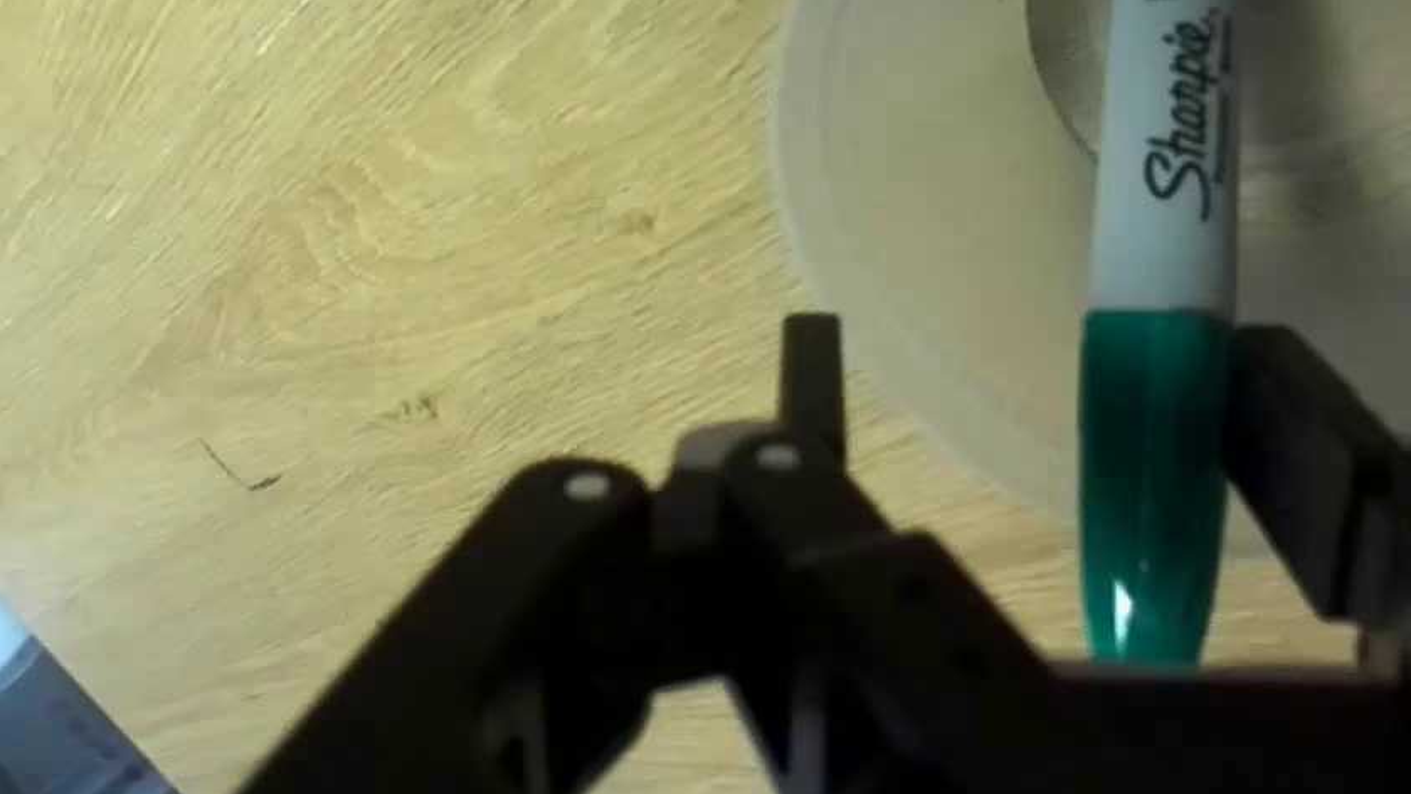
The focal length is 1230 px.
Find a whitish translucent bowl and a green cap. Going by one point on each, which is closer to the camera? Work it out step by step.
Whitish translucent bowl: pixel (937, 209), depth ≈ 20.0 cm
Green cap: pixel (1154, 456), depth ≈ 16.0 cm
Comparison: 16.0 < 20.0
Answer: green cap
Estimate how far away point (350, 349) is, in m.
0.39
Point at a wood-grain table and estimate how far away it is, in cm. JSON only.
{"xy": [377, 91], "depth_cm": 32.3}
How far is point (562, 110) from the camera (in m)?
0.30
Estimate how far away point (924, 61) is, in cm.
20.1
